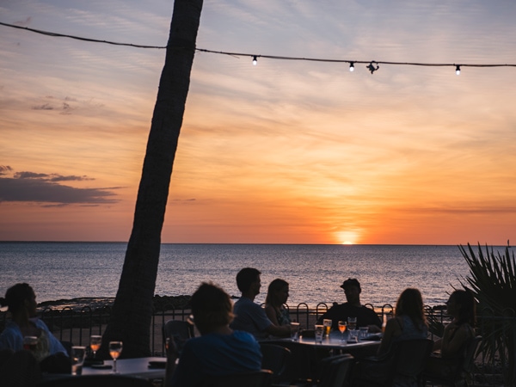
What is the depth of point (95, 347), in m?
5.68
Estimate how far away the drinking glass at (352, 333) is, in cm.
794.9
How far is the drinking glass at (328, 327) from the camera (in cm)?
795.7
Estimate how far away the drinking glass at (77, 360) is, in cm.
523.4
